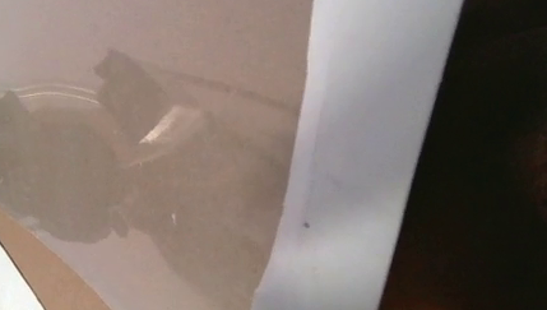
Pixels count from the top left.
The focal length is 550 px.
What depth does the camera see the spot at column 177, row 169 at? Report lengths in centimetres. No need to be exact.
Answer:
14 centimetres
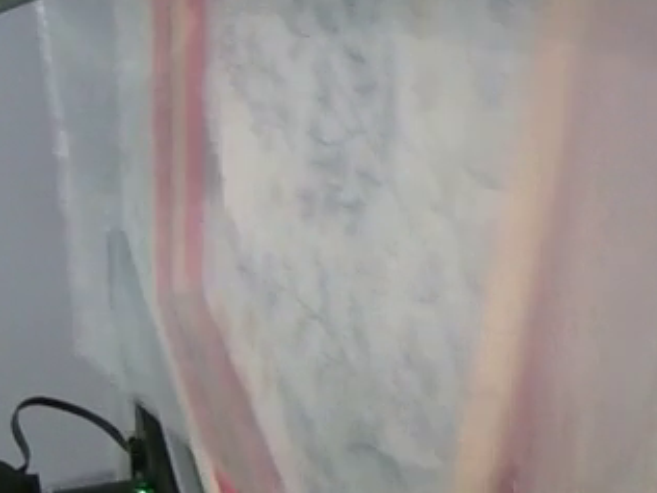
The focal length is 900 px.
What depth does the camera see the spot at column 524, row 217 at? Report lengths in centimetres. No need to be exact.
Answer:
16 centimetres
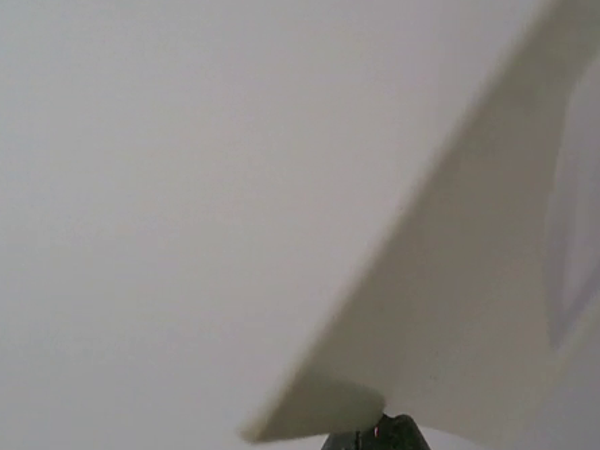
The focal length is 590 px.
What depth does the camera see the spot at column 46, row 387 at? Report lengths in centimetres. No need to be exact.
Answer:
37 centimetres
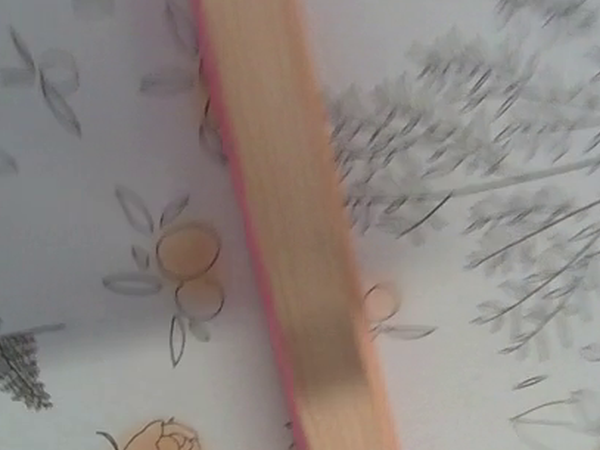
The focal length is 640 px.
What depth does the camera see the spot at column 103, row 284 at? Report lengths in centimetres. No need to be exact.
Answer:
13 centimetres
